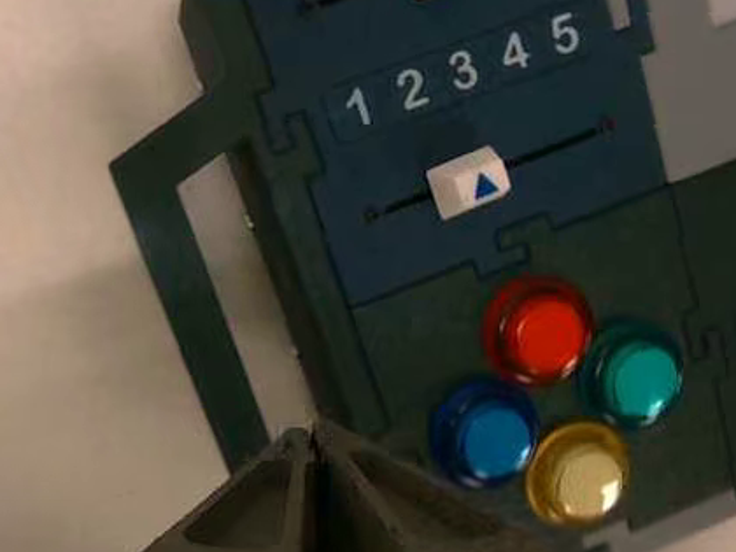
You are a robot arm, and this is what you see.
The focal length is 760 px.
What is the distance between the camera and the spot at pixel (90,261)?
A: 14.2 centimetres
B: 25.6 centimetres
C: 46.1 centimetres
D: 83.1 centimetres
=> B
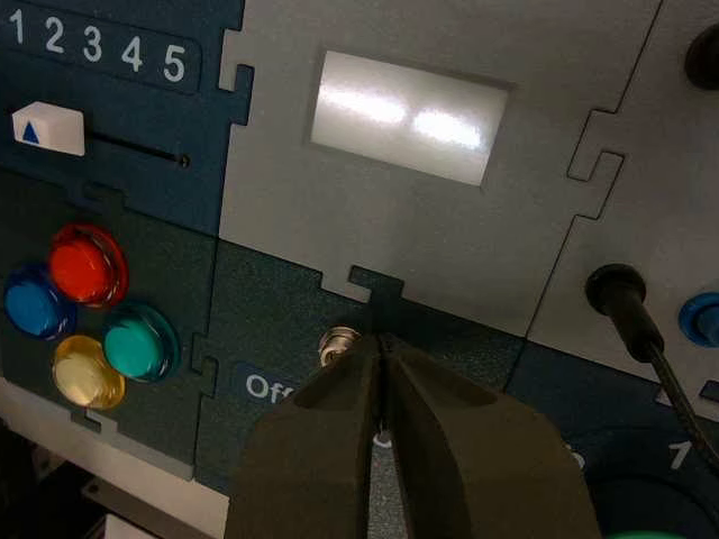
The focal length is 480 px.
What is the distance between the camera and the spot at pixel (536,365)?
A: 7.0 centimetres
B: 3.6 centimetres
C: 13.7 centimetres
D: 1.8 centimetres
=> C
